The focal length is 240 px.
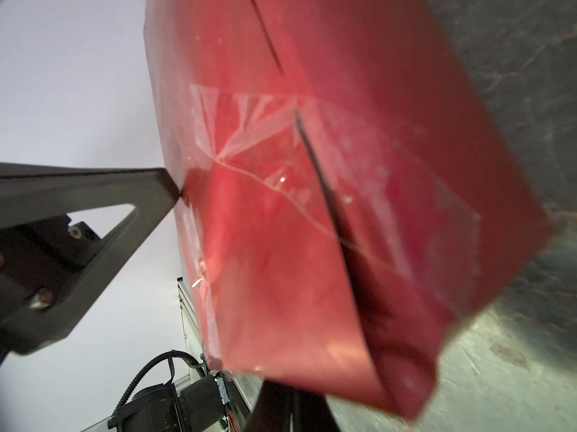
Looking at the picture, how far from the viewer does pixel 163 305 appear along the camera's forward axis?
2.068 feet

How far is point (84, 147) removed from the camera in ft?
1.556

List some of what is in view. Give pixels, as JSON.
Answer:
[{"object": "paper", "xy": [296, 243]}]

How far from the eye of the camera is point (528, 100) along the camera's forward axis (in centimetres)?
7.4

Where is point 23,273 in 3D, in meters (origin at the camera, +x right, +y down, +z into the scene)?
(-0.108, 0.022, 0.101)

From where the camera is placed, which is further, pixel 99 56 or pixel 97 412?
pixel 97 412

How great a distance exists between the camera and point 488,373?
0.096 metres

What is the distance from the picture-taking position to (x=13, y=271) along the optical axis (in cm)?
9.8

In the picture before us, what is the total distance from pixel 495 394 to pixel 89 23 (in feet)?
2.272

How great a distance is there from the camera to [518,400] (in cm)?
9.0

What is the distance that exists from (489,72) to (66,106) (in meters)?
0.623

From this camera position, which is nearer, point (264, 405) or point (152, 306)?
point (264, 405)

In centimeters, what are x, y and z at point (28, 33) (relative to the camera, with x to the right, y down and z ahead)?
(-44.0, -29.0, 40.6)

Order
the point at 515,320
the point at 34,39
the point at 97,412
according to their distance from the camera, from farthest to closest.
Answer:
1. the point at 97,412
2. the point at 34,39
3. the point at 515,320

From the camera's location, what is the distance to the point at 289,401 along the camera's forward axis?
6.4cm

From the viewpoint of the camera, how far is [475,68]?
0.270ft

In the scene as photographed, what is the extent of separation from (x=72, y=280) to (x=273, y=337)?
0.349 ft
